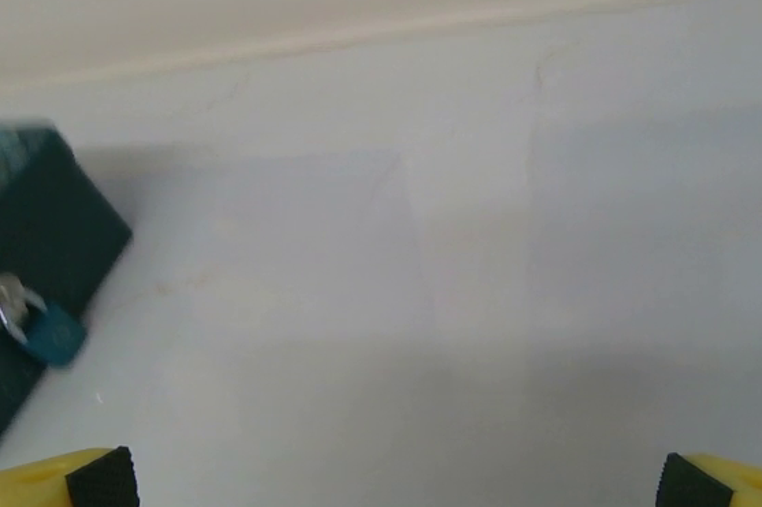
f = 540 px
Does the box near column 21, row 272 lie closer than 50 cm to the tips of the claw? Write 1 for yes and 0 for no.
1
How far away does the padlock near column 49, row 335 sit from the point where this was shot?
Around 25.3 cm
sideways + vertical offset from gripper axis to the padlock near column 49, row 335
Left by 16.4 cm, then down by 6.3 cm
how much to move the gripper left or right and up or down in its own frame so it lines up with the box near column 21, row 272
Left by 17.2 cm, then down by 3.3 cm
